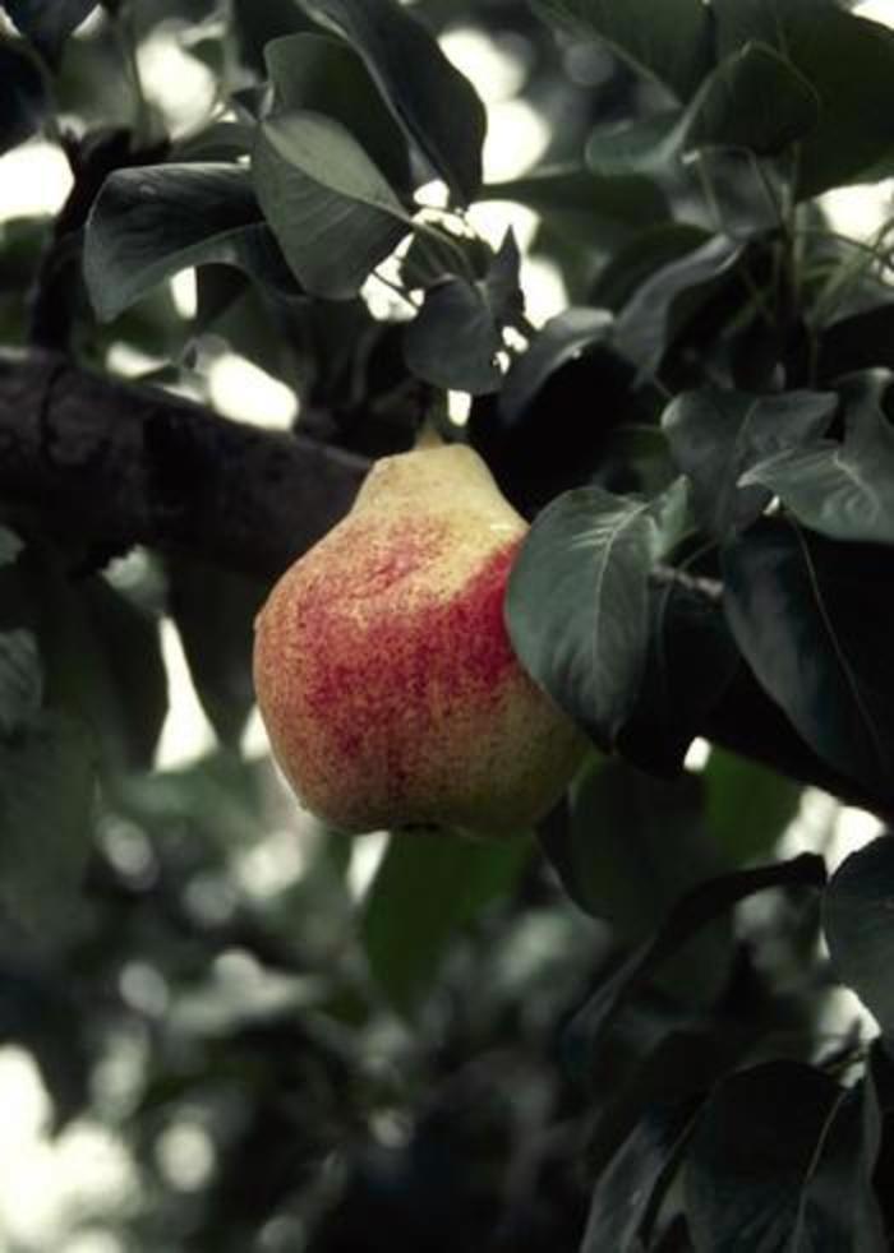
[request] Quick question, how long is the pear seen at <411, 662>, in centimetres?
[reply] approximately 8.3 centimetres
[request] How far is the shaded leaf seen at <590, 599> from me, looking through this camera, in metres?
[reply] approximately 0.912 metres
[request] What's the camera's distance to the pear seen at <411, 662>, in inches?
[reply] approximately 37.0 inches
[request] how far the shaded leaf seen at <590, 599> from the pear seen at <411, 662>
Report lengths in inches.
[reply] approximately 2.0 inches
